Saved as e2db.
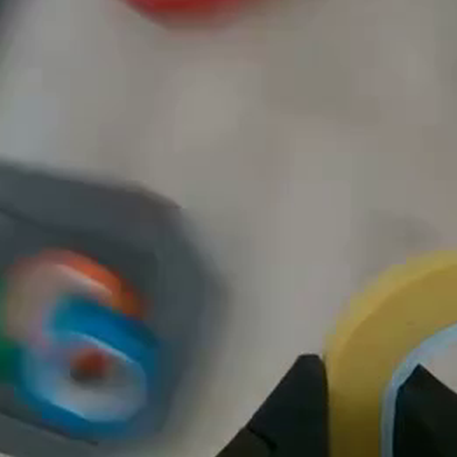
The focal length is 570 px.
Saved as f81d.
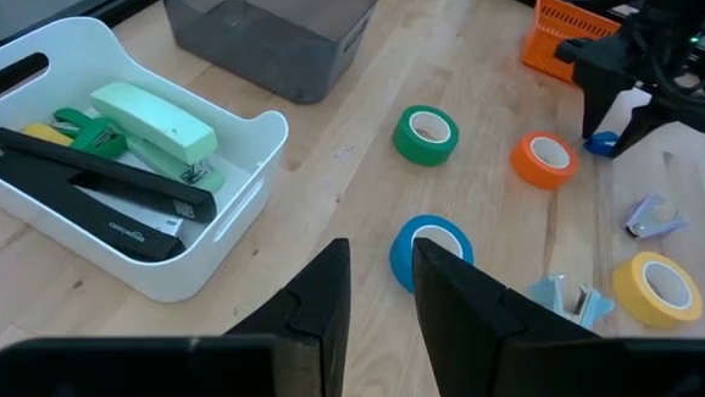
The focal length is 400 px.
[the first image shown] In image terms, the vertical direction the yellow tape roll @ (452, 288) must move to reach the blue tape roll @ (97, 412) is down.
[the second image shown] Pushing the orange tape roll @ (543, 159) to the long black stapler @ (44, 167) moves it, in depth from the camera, closer
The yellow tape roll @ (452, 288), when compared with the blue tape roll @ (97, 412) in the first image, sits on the right.
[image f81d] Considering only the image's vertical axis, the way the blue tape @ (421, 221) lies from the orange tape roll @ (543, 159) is down.
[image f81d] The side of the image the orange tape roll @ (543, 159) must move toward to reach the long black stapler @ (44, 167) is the left.
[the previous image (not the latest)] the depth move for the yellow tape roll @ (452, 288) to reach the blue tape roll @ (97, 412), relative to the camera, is farther
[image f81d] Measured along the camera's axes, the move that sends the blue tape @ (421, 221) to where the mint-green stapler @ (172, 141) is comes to 18.0 cm left, 6.0 cm up and 4.6 cm back.
